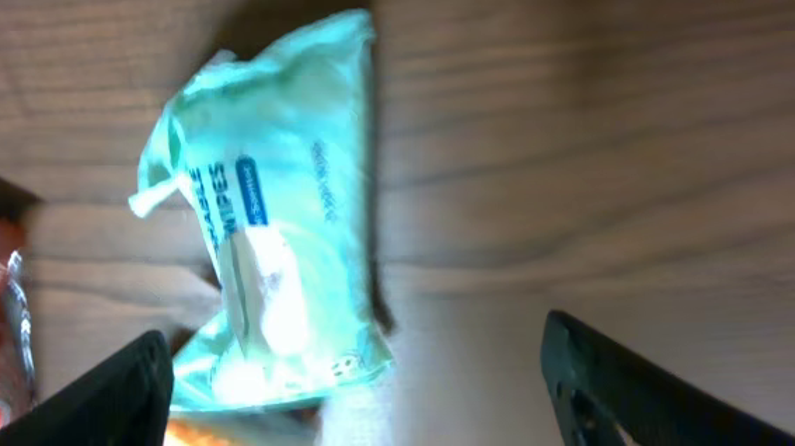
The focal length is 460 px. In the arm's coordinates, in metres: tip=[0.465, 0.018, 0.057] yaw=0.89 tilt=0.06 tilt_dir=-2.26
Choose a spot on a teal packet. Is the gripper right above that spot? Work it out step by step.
Teal packet: at (257, 145)
Spot straight below the gripper: (349, 268)
Error right in the picture ~ -0.022 m
Error up in the picture ~ 0.036 m
Picture right, in the arm's axes = (cos(yaw), sin(yaw)) = (cos(0.89), sin(0.89)) = (0.629, 0.777)
Picture up, in the arm's axes = (-sin(yaw), cos(yaw)) = (-0.777, 0.629)
Move = error right * picture right + error up * picture up = -0.022 * (0.629, 0.777) + 0.036 * (-0.777, 0.629) = (-0.042, 0.006) m
Target = tip + move = (0.465, 0.018) + (-0.042, 0.006) = (0.423, 0.024) m
Distance to move = sqrt((-0.042)**2 + 0.006**2) = 0.042 m
Lined up (within 0.02 m)? 0.042 >= 0.02, so no
